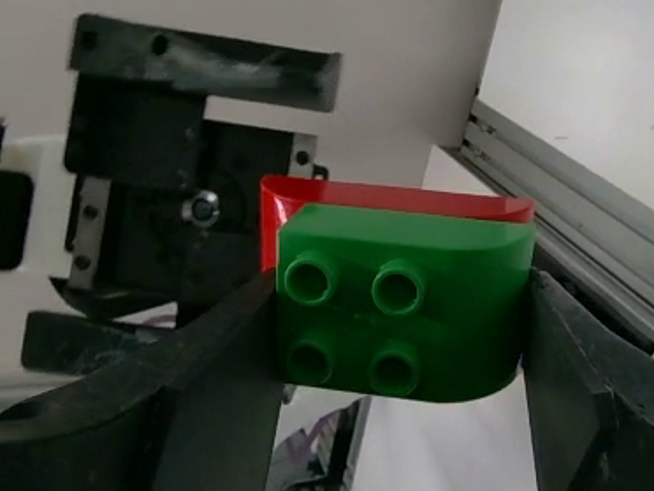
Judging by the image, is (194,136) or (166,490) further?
(194,136)

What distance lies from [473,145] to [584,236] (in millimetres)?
223

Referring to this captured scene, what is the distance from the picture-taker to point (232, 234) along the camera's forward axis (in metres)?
0.28

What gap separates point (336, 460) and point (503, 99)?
655 mm

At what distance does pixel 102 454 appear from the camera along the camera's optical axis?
0.237ft

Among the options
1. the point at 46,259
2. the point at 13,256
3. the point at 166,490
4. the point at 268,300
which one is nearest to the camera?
the point at 166,490

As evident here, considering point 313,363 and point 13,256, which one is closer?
point 313,363

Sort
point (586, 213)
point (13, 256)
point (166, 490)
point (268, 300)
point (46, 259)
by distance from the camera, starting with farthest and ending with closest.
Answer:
point (586, 213) → point (46, 259) → point (13, 256) → point (268, 300) → point (166, 490)

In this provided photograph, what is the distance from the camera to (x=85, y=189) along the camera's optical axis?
28.7cm

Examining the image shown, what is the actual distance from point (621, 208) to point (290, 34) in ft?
1.20

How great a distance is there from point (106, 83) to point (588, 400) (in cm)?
24.0

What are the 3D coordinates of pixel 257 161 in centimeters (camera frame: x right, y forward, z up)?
(-2.8, 29.1, 3.5)

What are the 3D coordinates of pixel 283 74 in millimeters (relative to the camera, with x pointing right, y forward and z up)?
(-13, 209, 51)

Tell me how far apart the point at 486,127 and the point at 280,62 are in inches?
21.41

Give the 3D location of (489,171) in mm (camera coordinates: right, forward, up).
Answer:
(170, 704, 77)

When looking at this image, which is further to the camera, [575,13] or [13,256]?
[575,13]

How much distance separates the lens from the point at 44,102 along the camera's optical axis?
0.66 meters

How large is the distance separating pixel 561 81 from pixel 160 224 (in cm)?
41.4

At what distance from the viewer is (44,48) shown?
2.097 feet

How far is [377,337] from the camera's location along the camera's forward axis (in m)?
0.13

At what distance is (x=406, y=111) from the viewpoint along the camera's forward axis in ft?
2.48

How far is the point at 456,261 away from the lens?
0.396 feet

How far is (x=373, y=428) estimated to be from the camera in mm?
963
